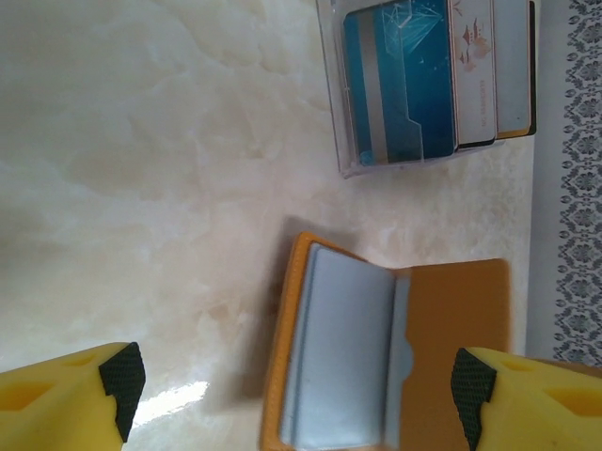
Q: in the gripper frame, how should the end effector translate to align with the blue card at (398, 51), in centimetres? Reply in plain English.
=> Along its own axes, the gripper should go toward the blue card at (398, 51) by 5.5 centimeters right and 7.1 centimeters up.
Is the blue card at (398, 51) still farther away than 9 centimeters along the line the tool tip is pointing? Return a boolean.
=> true
